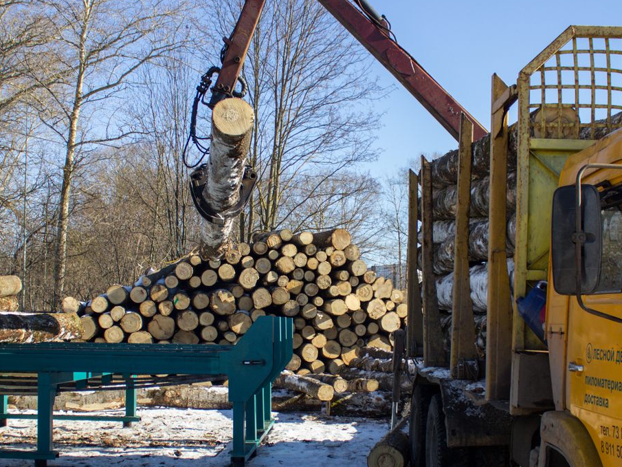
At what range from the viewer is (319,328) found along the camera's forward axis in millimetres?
13797

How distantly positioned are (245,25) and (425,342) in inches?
201

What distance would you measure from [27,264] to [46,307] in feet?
5.38

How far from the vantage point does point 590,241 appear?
9.91 feet

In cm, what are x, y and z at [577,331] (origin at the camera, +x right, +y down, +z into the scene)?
(118, 44, 345)

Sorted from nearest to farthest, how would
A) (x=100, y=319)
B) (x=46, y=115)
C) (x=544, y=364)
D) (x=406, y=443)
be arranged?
(x=544, y=364), (x=406, y=443), (x=100, y=319), (x=46, y=115)

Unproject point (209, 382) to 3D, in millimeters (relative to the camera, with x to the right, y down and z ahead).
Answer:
(-1559, 2305, 12419)

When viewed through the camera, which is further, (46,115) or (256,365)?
(46,115)

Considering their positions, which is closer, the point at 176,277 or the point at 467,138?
the point at 467,138

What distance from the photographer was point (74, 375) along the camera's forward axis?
8.38m

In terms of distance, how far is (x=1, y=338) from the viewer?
368 inches

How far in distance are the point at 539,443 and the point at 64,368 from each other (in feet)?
15.9

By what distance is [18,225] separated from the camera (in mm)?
27757

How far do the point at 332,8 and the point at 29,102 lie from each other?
1305 cm

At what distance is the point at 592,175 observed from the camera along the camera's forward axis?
352cm

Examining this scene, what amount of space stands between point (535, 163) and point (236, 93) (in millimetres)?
6281

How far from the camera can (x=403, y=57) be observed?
1018 centimetres

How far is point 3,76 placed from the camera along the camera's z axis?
20.5 m

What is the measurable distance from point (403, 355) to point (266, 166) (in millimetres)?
15603

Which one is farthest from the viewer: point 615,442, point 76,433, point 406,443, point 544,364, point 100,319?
point 100,319

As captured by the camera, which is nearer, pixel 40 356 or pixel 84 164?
pixel 40 356

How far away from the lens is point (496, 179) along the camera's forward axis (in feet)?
16.7

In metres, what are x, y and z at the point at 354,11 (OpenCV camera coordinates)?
(0.58, -2.93, 10.55)
